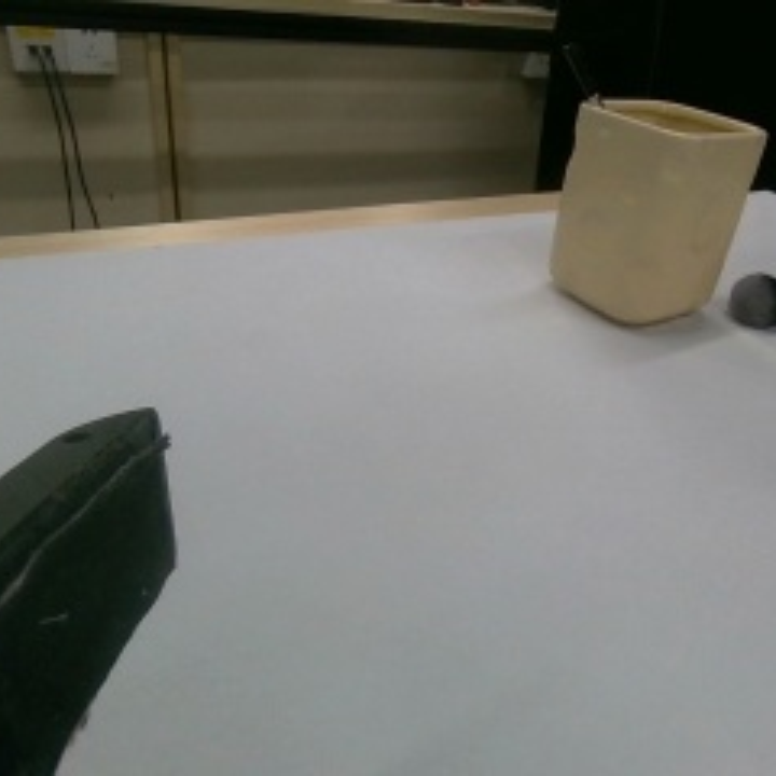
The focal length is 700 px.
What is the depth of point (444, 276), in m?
0.434
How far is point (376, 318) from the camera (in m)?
0.376
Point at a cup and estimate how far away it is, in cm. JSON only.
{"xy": [664, 156], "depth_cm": 34.5}
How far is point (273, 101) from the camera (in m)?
1.489
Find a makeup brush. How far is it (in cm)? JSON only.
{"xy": [771, 302], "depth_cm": 41.1}
